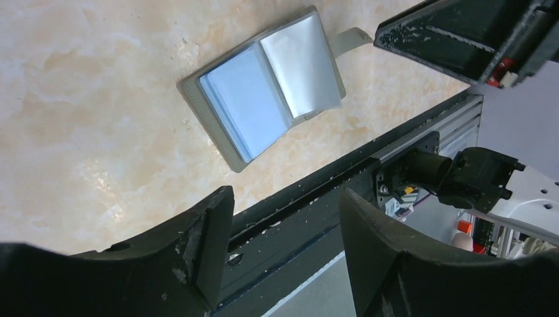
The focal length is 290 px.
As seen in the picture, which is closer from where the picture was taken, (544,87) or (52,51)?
(52,51)

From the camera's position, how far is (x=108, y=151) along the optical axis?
22.0 cm

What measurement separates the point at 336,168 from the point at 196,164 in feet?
0.676

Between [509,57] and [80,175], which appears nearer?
[509,57]

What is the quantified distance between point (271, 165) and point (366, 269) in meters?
0.232

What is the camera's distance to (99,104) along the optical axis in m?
0.208

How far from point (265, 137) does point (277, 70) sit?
6.8cm

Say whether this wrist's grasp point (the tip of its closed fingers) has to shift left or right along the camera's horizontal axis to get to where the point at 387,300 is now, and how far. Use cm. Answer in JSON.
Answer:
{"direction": "right", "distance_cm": 2.8}

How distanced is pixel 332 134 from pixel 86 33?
274 millimetres

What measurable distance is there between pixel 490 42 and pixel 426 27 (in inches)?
1.64

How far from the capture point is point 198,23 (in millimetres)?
237

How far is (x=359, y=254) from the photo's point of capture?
0.348 ft

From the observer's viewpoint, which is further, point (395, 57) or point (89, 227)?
point (395, 57)

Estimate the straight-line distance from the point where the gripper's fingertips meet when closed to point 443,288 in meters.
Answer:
0.102

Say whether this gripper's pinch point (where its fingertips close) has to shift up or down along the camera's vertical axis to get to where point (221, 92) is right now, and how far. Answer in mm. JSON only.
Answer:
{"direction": "up", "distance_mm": 78}

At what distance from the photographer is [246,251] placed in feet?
1.083

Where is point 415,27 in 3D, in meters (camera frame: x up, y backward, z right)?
(0.094, -0.203, 0.094)

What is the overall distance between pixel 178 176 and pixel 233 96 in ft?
0.288

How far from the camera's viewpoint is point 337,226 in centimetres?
42.1

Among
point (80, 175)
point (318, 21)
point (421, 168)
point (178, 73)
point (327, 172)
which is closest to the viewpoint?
point (80, 175)

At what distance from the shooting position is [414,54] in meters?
0.212

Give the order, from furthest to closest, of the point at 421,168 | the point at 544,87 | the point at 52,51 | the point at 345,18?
the point at 544,87 > the point at 421,168 > the point at 345,18 > the point at 52,51

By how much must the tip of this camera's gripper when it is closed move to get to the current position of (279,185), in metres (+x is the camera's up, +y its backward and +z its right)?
(-0.013, -0.189, -0.006)

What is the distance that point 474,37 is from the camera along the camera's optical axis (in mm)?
192

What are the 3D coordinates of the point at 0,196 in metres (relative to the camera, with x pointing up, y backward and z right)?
(-0.025, -0.188, -0.188)

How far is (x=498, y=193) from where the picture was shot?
0.369 meters

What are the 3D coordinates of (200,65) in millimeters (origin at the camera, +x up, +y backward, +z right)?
(81, -246, -73)
